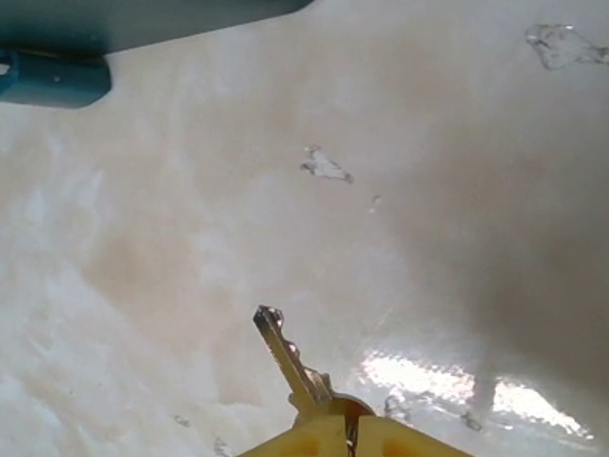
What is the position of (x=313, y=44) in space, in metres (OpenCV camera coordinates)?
(0.002, -0.037, 0.123)

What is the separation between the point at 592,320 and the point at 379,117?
0.053m

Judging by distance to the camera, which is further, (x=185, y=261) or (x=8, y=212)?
(x=8, y=212)

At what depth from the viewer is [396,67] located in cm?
11.3

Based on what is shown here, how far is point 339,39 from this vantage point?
11.9 centimetres

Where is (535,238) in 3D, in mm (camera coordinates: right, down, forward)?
(39, 2, 102)

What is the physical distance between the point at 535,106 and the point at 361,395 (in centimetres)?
6.9

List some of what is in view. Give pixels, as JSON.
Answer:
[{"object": "key", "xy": [286, 358]}]

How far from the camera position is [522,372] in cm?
10.7

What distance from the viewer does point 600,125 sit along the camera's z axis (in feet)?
0.304

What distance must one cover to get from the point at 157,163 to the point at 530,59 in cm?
9.6

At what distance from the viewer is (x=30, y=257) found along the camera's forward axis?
0.200 m

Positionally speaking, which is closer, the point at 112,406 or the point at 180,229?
the point at 180,229

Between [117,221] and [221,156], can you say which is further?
[117,221]

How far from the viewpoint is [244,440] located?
0.153 metres

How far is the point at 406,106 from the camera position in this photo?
113mm

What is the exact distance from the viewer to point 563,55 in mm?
94
